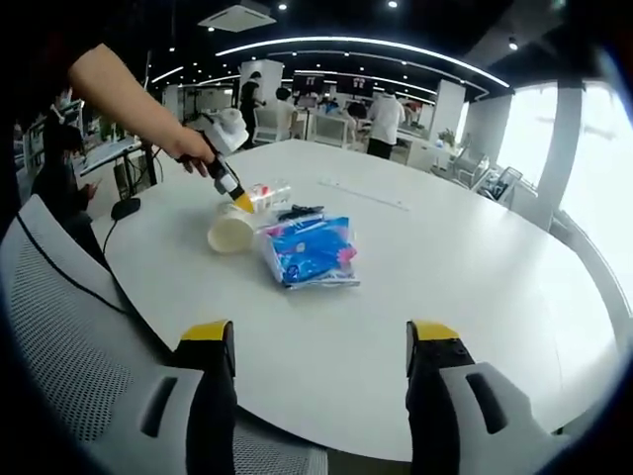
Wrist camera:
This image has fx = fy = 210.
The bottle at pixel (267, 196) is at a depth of 433 mm.
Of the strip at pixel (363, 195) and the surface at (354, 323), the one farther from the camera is the strip at pixel (363, 195).
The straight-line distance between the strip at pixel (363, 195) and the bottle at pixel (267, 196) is 289 mm.
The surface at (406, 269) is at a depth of 348 mm.
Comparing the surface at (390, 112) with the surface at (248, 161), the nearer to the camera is the surface at (248, 161).
